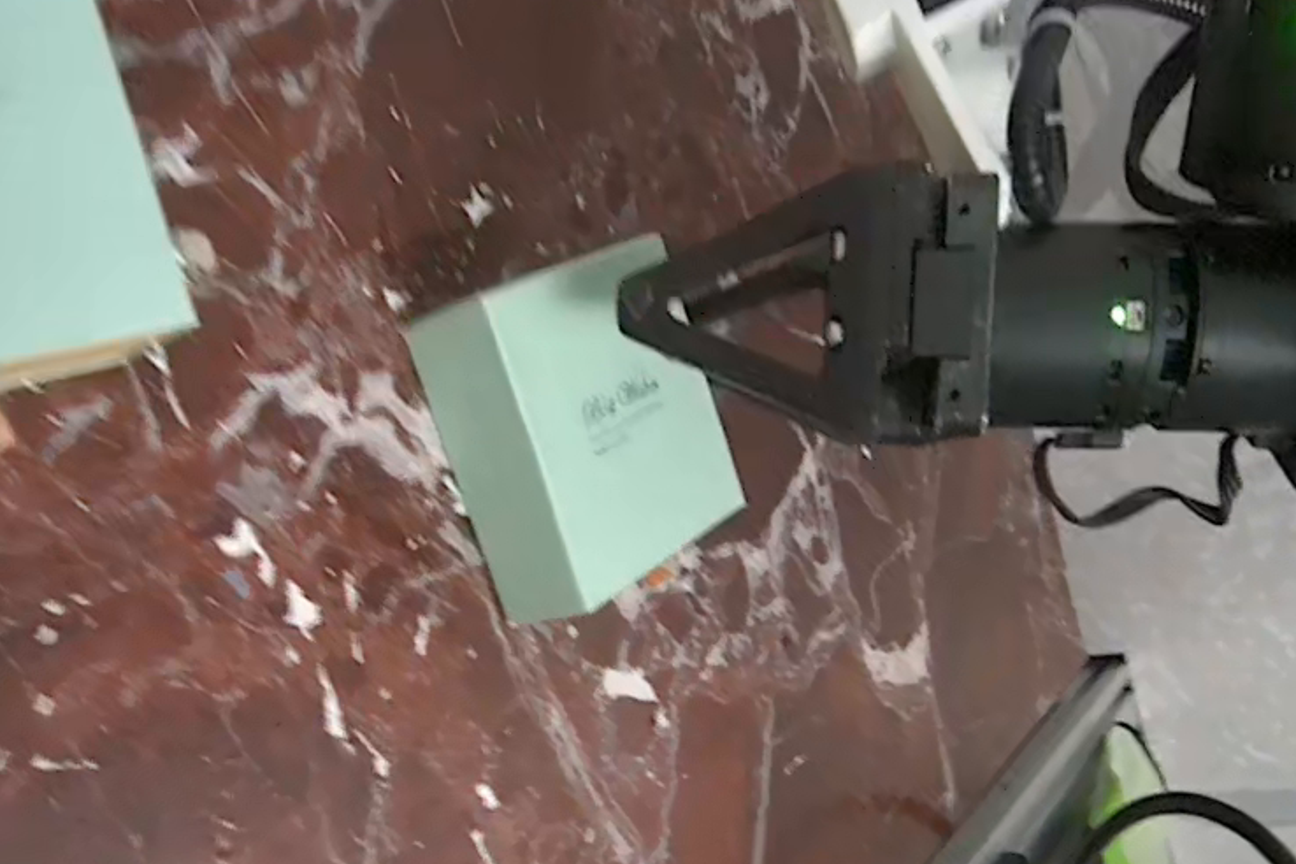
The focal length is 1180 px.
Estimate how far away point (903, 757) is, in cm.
54.6
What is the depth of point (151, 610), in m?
0.286
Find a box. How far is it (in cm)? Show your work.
Pixel: (580, 427)
Edge pixels: (528, 277), (633, 582)
Size in pixels = sqrt((633 - 528)^2 + (582 - 277)^2) = 323 px
Real size: about 9.2 cm
Depth = focal length * real size / size in pixels = 1180 * 9.2 / 323 = 33.6 cm
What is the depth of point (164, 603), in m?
0.288
